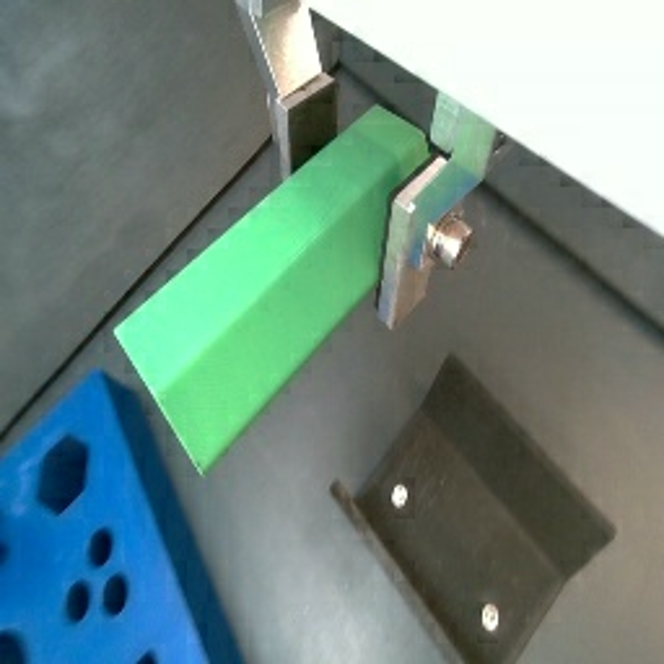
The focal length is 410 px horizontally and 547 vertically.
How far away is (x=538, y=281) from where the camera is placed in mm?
317

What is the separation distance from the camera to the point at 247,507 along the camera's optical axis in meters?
0.306

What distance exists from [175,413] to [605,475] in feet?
0.928

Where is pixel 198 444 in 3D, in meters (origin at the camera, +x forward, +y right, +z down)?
(0.113, -0.035, 0.023)

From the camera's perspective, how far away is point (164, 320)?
0.110m

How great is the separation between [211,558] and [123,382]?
0.147 metres

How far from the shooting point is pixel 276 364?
0.405 ft

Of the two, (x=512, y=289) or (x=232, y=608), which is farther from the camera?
(x=512, y=289)

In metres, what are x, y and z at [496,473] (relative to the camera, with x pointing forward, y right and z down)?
(0.265, 0.113, 0.068)

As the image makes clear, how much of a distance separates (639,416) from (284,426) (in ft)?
0.823

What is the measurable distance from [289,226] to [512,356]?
23.6 centimetres

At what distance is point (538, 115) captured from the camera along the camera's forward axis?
0.064 metres

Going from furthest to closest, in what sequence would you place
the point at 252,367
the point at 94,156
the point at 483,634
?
the point at 94,156, the point at 483,634, the point at 252,367

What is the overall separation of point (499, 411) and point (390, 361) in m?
0.088

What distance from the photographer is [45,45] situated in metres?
0.327

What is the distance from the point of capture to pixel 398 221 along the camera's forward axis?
0.388 feet

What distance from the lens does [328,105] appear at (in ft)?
0.497

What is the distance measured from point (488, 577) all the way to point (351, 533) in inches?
3.59

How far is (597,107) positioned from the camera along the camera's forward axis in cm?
5.7

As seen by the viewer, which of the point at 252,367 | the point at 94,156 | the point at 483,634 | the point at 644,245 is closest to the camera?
the point at 252,367

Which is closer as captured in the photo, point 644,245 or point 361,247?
point 361,247

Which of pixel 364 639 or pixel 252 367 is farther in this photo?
pixel 364 639

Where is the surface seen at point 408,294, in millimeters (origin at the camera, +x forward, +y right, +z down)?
(139, 29, -10)
